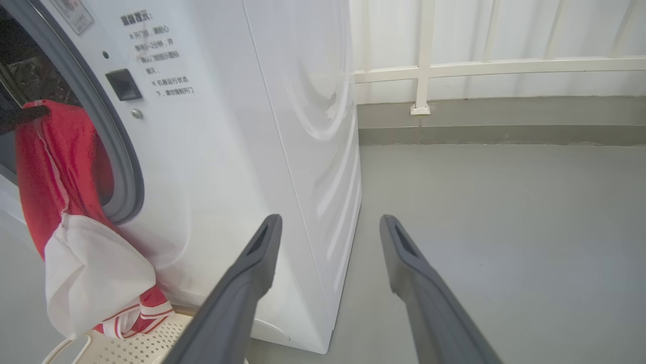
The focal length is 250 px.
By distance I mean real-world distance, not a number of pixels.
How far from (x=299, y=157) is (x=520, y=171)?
73.4 centimetres

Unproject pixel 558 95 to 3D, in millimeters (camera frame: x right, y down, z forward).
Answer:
(849, -320, 849)

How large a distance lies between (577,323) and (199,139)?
599 millimetres

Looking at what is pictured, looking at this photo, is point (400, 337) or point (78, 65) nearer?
point (78, 65)

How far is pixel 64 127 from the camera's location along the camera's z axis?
23.3 centimetres

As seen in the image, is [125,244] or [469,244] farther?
[469,244]

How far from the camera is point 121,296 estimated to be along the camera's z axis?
27.1cm

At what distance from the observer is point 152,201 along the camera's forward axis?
0.26 metres

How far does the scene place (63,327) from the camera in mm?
229

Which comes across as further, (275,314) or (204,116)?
(275,314)

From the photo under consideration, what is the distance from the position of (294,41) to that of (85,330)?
35.5cm

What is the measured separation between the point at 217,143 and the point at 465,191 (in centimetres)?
67.6

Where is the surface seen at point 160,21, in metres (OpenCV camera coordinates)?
(-0.083, -0.083, 0.121)

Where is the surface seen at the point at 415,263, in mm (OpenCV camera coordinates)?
(29, 25, 78)

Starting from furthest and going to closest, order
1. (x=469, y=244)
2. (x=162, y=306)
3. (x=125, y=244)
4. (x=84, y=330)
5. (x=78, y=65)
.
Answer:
(x=469, y=244) > (x=162, y=306) > (x=125, y=244) > (x=84, y=330) > (x=78, y=65)

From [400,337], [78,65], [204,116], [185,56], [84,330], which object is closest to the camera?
[185,56]

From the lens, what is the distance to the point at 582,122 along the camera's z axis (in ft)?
2.33

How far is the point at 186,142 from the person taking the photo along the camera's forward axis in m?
0.17

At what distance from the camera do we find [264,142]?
185 mm

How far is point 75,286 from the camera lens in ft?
0.79

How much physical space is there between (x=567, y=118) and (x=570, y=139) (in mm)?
69

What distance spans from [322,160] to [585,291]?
525 mm

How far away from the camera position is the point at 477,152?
2.587 feet
